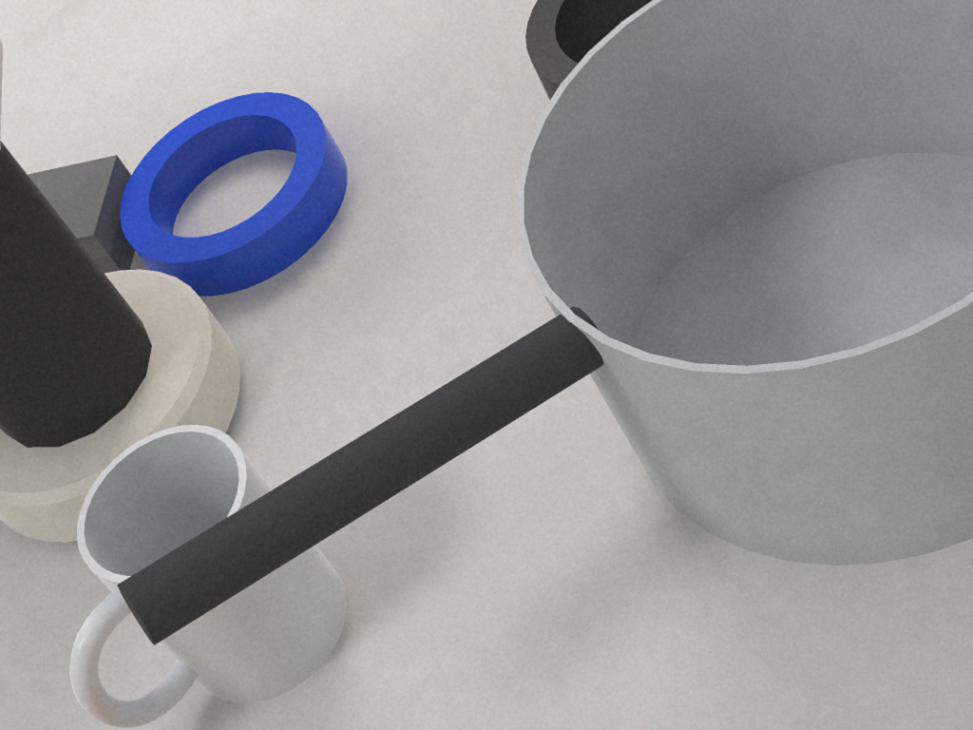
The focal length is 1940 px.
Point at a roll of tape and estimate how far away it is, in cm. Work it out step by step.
Pixel: (260, 233)
Endpoints: (145, 261), (325, 126)
Span in pixels = √((325 - 145)² + (261 - 126)²) = 225 px
Physical span ≈ 10.3 cm
Depth = focal length · physical span / span in pixels = 1940 · 10.3 / 225 = 88.8 cm
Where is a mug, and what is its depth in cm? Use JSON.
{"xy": [233, 636], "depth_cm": 69.6}
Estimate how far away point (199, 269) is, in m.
0.87
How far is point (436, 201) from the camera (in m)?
0.86
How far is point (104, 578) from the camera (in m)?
0.68
